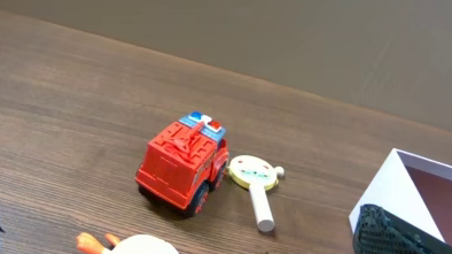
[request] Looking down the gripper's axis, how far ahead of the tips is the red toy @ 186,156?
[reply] around 174 millimetres
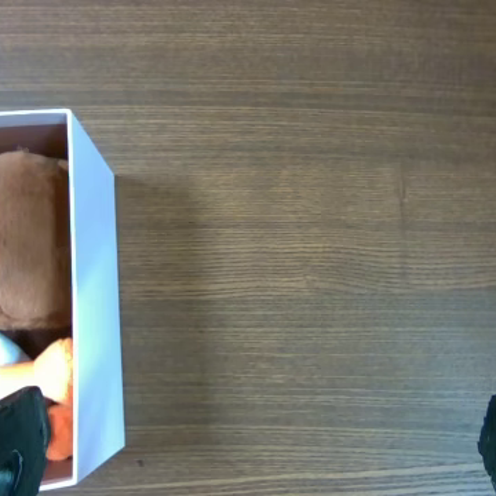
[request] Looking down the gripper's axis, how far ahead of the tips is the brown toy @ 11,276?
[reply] around 132 millimetres
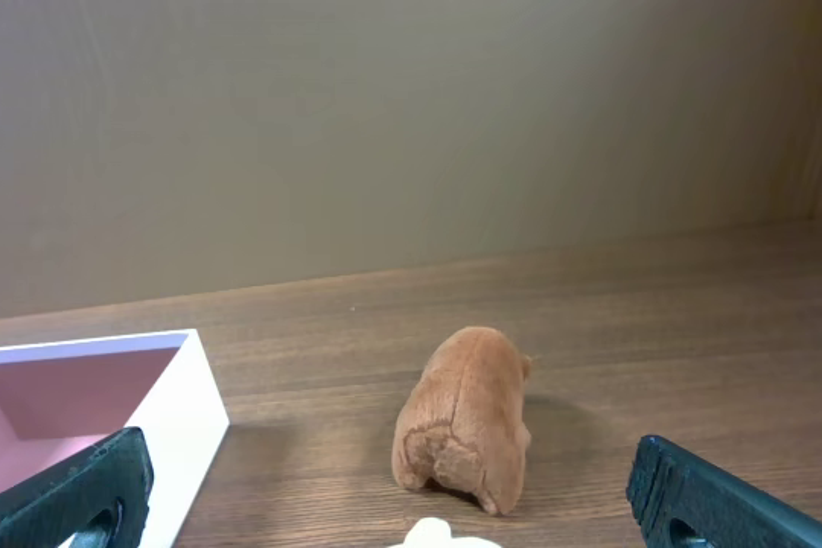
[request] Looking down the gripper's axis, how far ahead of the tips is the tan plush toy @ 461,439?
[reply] around 140 millimetres
